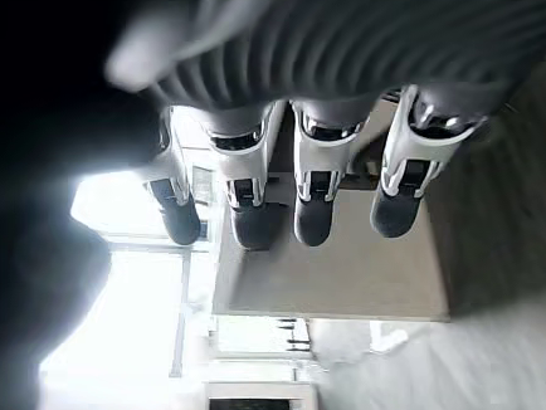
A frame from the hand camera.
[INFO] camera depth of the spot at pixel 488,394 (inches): 34
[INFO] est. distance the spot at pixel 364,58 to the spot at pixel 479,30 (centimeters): 2
